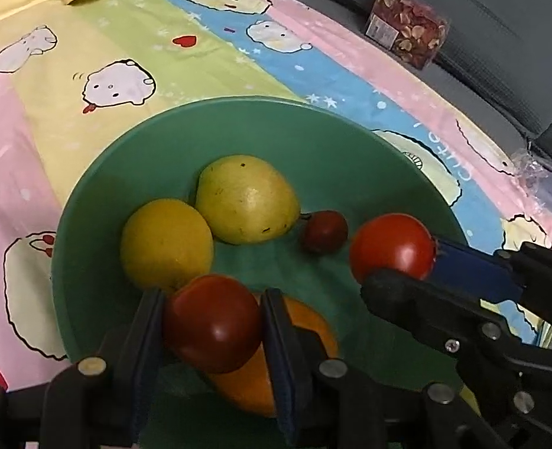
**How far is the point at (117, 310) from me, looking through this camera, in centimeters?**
17.6

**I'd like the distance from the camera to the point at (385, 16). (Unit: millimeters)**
497

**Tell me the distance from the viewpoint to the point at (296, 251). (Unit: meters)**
0.247

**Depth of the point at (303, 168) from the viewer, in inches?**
9.7

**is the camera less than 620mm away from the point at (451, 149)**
yes

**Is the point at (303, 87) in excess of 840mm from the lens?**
no

